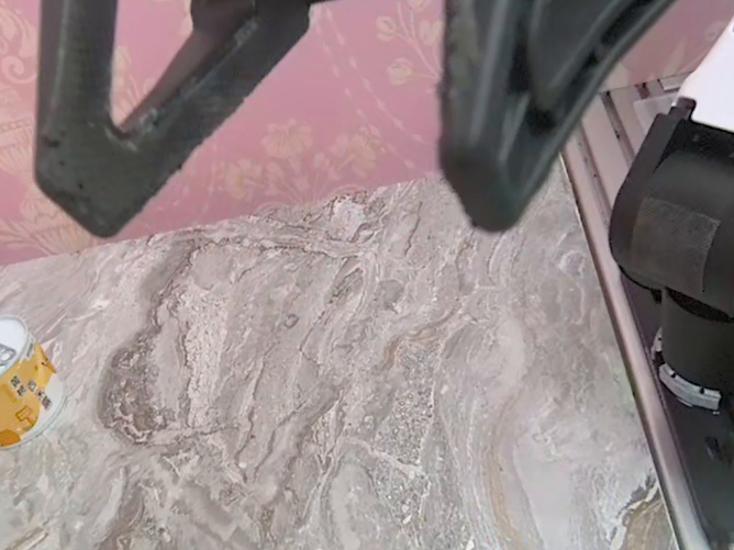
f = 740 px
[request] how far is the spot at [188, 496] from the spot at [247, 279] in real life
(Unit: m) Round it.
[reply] 0.20
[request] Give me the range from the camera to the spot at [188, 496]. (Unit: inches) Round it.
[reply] 18
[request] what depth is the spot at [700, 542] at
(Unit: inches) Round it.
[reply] 15
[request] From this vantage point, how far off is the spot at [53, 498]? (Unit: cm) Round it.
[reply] 49
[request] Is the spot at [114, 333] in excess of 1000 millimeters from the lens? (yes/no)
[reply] No
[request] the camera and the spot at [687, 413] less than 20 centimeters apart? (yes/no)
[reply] No
